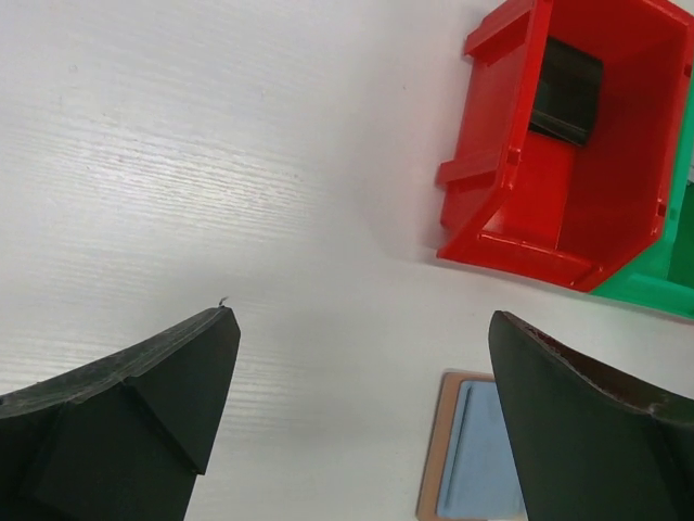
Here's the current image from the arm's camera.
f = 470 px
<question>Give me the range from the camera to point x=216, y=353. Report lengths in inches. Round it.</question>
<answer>about 5 inches</answer>
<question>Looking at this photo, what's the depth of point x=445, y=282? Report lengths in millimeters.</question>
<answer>about 318 millimeters</answer>
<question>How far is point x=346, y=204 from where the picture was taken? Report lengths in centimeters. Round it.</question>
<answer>about 30 centimeters</answer>
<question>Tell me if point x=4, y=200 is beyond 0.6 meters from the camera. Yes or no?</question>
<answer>no</answer>
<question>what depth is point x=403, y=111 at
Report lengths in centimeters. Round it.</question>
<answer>about 30 centimeters</answer>
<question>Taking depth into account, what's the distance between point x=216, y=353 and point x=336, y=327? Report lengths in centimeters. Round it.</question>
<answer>about 17 centimeters</answer>
